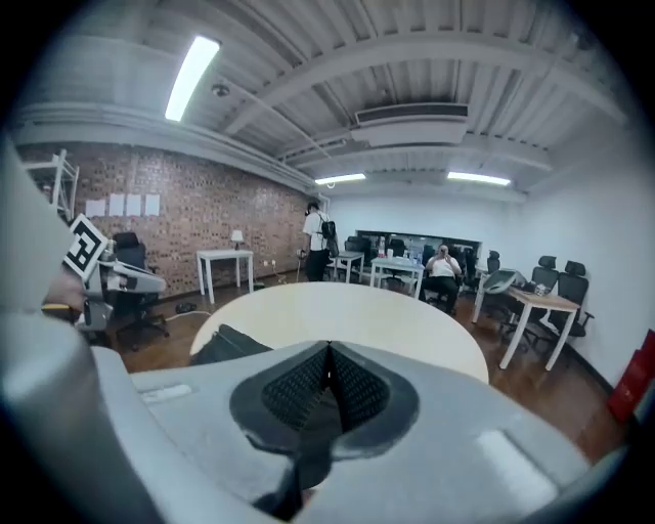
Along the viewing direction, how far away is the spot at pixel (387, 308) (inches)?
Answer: 29.0
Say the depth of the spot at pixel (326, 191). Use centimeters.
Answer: 421.1
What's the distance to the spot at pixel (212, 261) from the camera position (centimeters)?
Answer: 242.6
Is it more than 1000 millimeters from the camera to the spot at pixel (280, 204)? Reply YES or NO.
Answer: YES
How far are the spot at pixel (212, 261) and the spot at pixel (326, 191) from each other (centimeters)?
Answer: 340.0
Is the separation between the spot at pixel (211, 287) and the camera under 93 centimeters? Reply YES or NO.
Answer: NO
